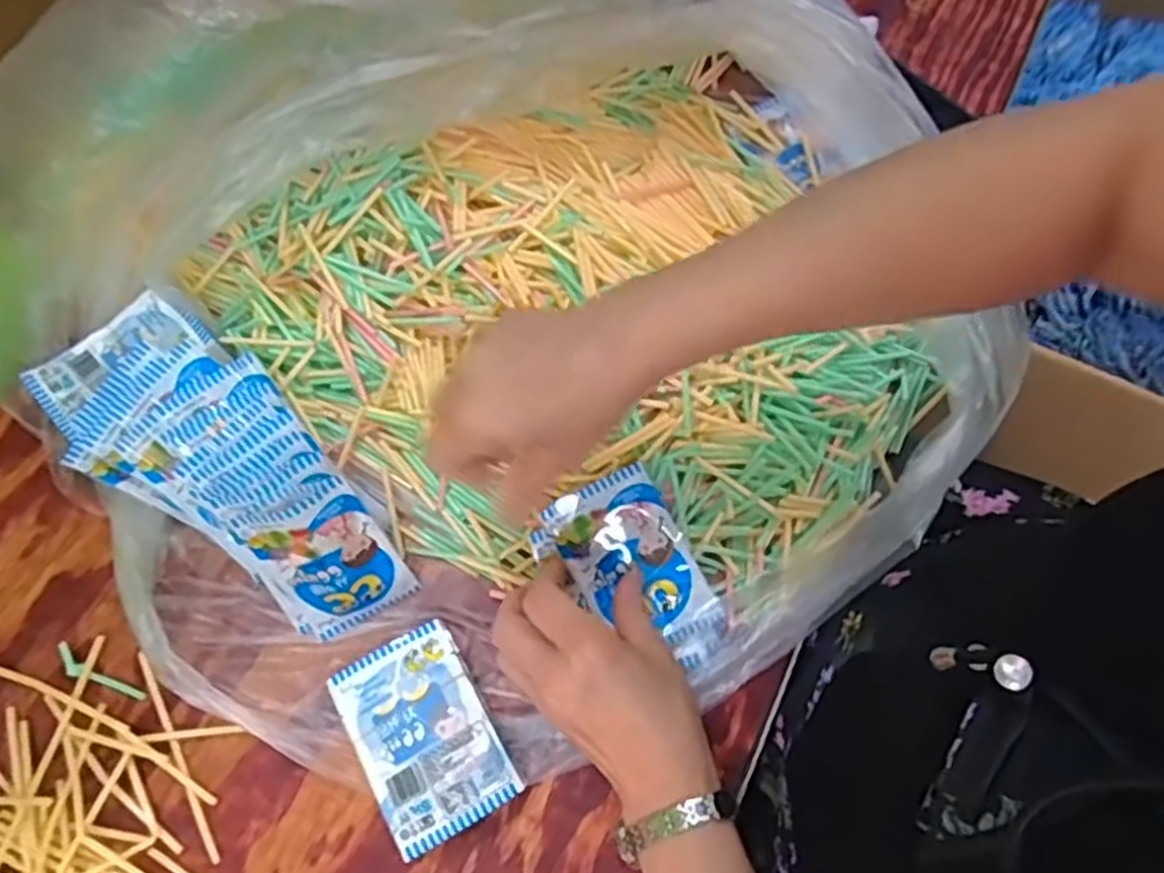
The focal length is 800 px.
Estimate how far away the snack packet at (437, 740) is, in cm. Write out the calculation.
Opposite edges: (378, 647), (467, 828)
True size ≈ 11.1 cm
Size in the image = √((467 - 378)² + (828 - 647)²) = 202 px
Distance = focal length · true size / size in the image = 800 · 11.1 / 202 = 44.0 cm
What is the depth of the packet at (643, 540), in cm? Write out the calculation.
Opposite edges: (587, 485), (688, 673)
True size ≈ 12.3 cm
Size in the image = √((688 - 587)² + (673 - 485)²) = 213 px
Distance = focal length · true size / size in the image = 800 · 12.3 / 213 = 46.2 cm
